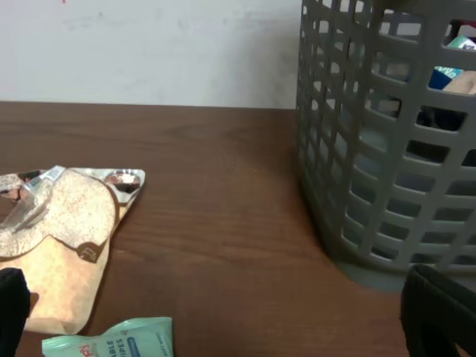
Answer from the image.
Q1. A guess about which side of the teal wipes packet at (136, 340) the cream snack pouch at (48, 241) is on turned out correct. Which side was guessed, left or right?
A1. left

Q2. Filling the blank in 'the teal wipes packet at (136, 340) is to the ___ of the cream snack pouch at (48, 241)', which word makes it false, left or right?
A2. left

